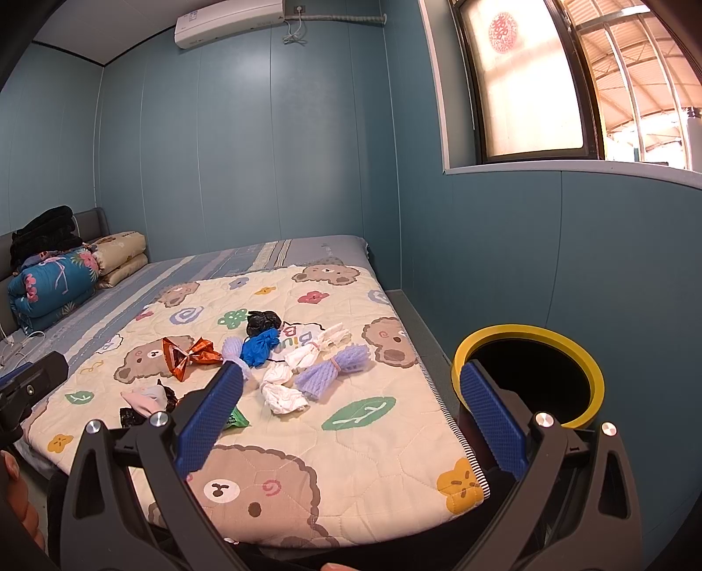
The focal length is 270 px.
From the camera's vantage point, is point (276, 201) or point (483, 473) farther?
point (276, 201)

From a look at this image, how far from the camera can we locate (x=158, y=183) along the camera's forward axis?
1634mm

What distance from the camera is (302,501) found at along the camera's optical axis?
210 mm

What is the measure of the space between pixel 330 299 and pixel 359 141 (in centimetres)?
143.4

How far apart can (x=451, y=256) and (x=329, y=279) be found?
0.581m

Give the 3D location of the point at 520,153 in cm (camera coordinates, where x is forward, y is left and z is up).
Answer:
(73.4, -59.1, 46.4)

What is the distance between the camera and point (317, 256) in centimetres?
134.1

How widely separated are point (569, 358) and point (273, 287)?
2.684 feet

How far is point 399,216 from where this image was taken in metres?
1.905

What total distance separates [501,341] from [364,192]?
1.587 meters

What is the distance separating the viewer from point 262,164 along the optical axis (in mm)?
1702

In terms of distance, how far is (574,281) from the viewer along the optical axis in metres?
0.439

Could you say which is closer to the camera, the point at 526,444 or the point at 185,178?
the point at 526,444

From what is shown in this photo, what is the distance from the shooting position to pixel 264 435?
0.316 meters

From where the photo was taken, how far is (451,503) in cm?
19.3

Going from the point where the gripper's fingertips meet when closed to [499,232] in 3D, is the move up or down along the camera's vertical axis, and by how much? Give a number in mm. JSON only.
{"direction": "up", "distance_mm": 200}

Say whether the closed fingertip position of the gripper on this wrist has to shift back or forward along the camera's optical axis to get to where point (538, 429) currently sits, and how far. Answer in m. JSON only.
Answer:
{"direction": "back", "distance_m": 0.070}

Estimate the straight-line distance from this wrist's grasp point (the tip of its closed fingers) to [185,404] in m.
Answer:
0.081

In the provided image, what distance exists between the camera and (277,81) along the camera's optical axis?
1.491m

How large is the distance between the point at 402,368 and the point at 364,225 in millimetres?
1586

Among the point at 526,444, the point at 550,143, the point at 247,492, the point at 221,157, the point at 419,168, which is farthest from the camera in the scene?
the point at 221,157

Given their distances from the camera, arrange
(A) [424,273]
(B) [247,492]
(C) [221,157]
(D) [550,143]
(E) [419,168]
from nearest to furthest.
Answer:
(B) [247,492], (D) [550,143], (E) [419,168], (A) [424,273], (C) [221,157]

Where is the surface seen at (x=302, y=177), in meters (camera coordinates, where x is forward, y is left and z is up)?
(1.761, 0.350, 0.758)

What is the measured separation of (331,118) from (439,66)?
954 millimetres

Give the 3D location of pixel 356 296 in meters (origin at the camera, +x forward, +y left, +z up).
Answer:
(0.729, -0.009, -0.029)

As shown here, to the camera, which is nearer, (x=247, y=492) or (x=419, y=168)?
(x=247, y=492)

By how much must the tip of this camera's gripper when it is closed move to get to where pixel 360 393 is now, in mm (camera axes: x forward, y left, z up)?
(255, -10, -125)
